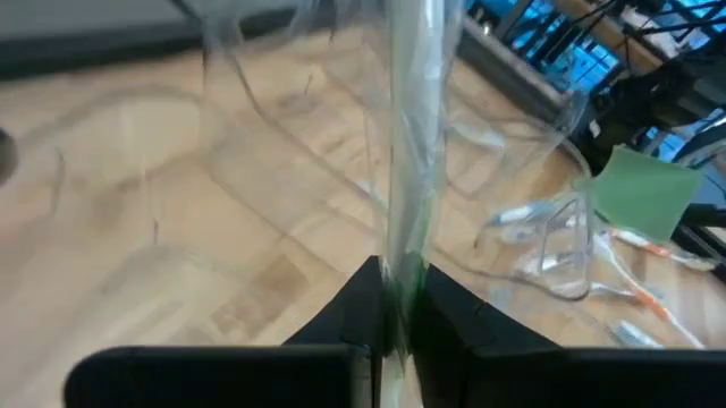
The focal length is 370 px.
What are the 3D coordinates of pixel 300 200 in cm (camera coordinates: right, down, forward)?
(-5.0, -0.6, 28.4)

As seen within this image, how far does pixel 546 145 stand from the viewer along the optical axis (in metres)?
0.534

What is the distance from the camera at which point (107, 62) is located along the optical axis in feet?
0.911

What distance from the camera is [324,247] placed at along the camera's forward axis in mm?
268

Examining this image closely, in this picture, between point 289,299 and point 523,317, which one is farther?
point 523,317

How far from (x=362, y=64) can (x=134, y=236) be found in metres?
0.327

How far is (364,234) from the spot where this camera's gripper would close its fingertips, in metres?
0.182

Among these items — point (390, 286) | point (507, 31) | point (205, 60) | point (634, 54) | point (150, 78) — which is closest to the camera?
point (390, 286)

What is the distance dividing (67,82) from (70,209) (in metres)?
0.108

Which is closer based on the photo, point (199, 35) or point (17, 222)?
point (17, 222)

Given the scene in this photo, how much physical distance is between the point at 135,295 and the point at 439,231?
0.234 metres

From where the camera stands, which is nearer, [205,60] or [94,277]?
[94,277]

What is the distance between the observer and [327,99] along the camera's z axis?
37.4 cm

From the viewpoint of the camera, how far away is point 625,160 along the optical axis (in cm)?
47.8

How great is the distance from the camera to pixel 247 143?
11.56 inches

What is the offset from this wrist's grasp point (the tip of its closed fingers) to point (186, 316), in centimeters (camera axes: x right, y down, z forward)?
(-10.9, 4.1, 9.2)

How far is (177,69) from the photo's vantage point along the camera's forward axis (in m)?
0.307

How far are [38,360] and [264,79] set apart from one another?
0.270 metres

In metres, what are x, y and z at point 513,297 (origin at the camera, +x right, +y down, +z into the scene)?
(0.129, 0.079, 0.320)

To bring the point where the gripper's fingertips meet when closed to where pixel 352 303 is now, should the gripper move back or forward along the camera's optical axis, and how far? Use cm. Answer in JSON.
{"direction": "back", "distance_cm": 3.7}

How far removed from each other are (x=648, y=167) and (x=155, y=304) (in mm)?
541

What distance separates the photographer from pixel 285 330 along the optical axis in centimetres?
22.1

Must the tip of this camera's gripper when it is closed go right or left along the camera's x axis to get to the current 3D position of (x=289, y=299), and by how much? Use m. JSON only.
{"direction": "left", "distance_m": 0.058}

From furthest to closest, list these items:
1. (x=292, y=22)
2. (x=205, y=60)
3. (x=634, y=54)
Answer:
(x=634, y=54) → (x=292, y=22) → (x=205, y=60)

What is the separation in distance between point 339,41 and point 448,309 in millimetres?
446

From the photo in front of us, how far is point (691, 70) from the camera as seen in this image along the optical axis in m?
0.431

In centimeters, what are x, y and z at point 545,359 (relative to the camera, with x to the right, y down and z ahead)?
(1.9, 1.6, 3.9)
